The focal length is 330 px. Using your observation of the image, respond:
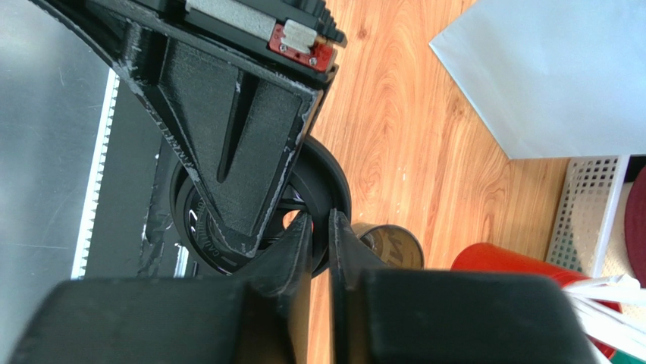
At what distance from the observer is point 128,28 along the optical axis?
4.02 inches

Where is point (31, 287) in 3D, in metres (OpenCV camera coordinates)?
(-0.320, 0.120, 0.360)

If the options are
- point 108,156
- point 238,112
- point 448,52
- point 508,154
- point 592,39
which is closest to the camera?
point 238,112

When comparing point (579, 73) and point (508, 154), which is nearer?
point (579, 73)

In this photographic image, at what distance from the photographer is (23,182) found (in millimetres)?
354

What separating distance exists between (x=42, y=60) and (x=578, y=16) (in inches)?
20.68

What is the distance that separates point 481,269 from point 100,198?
1.554 feet

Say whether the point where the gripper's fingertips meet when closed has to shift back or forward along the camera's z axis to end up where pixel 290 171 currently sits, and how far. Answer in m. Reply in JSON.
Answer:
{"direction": "back", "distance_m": 0.028}

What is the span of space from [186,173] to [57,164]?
0.31 meters

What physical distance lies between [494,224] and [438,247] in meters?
0.10

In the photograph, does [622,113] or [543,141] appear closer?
[622,113]

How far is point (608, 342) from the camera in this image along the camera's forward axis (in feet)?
1.10

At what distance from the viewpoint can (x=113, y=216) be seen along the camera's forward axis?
37.3 centimetres

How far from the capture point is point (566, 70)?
12.25 inches

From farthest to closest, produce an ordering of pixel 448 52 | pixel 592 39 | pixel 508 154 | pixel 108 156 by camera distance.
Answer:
1. pixel 508 154
2. pixel 448 52
3. pixel 108 156
4. pixel 592 39

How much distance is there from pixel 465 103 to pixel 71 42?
0.50 metres

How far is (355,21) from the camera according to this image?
1.402 feet

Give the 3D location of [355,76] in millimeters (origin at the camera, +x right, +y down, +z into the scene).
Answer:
(49, -136, 431)

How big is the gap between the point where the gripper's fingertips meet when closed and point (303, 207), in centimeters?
1.2

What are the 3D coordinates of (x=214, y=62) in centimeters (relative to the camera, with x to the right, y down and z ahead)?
(-3.5, -3.9, 10.8)

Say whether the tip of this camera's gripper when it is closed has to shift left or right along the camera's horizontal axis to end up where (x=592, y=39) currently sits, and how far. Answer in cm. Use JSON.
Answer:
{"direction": "right", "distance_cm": 23.3}

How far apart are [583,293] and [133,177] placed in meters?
0.52

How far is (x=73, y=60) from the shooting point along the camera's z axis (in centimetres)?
35.8

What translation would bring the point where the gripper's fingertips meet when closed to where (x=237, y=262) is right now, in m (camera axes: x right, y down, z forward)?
(-0.039, 0.023, 0.011)

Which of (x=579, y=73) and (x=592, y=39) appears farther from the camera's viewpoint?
(x=579, y=73)

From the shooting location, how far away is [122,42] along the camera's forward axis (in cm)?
10.5

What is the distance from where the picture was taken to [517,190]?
1.611ft
